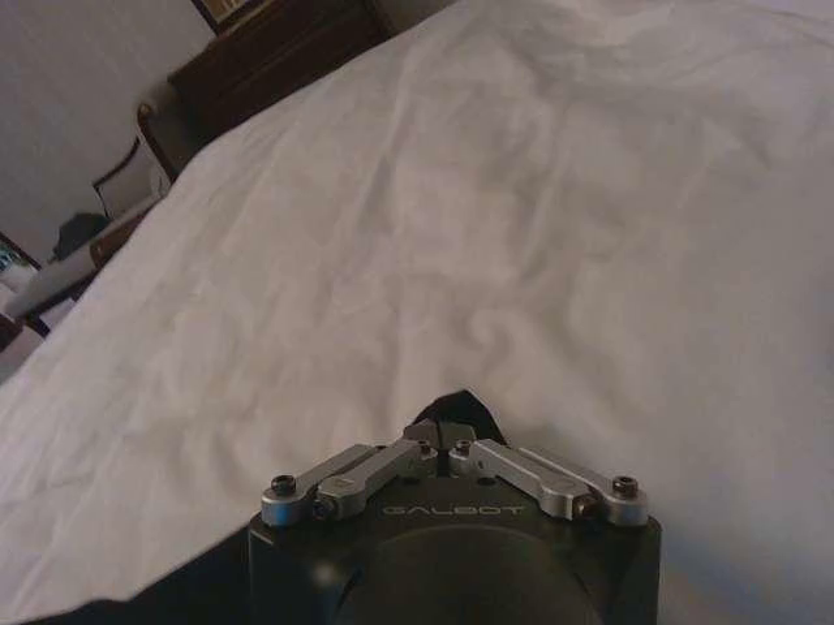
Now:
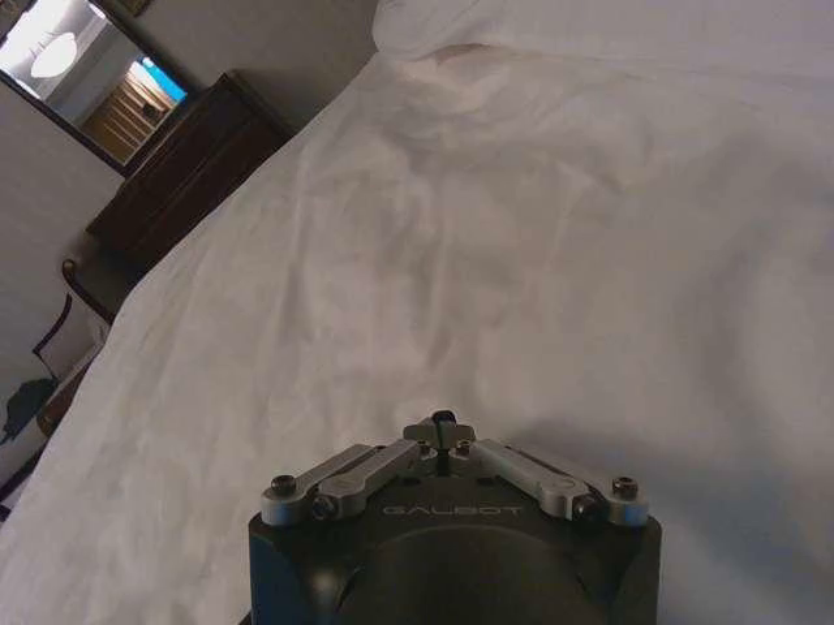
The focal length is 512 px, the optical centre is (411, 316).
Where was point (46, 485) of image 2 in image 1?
[98, 305]
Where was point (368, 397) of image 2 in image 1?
[443, 299]
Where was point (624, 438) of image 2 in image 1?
[718, 393]
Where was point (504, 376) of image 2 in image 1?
[598, 310]
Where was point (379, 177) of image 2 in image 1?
[497, 92]
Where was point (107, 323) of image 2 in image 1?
[168, 176]
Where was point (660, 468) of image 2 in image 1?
[750, 428]
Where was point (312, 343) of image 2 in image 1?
[392, 236]
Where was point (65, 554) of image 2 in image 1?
[115, 366]
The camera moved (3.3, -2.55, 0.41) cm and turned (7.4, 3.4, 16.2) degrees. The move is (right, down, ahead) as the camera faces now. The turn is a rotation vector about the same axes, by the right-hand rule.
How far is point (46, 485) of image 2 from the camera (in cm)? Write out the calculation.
In image 1: (98, 305)
Lens distortion: small
Corrected for the turn = (98, 305) rotated by (-7.4, -3.4, -16.2) degrees = (69, 469)
Parallax in x = 69 − 46 = 23 px
Pixels from centre = 69 − 411 = -342 px
Depth = (focal length × move right − pixels from centre × move ahead) ÷ parallax = (512 × 3.3 − (-342) × 0.41) ÷ 23 = (1689.6 − (-140.22)) ÷ 23 = 1829.82 ÷ 23 = 79.6 cm
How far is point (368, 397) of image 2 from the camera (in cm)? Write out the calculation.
In image 1: (443, 299)
Lens distortion: small
Corrected for the turn = (443, 299) rotated by (-7.4, -3.4, -16.2) degrees = (416, 360)
Parallax in x = 416 − 368 = 48 px
Pixels from centre = 416 − 411 = 5 px
Depth = (focal length × move right − pixels from centre × move ahead) ÷ parallax = (512 × 3.3 − 5 × 0.41) ÷ 48 = (1689.6 − 2.05) ÷ 48 = 1687.55 ÷ 48 = 35.2 cm
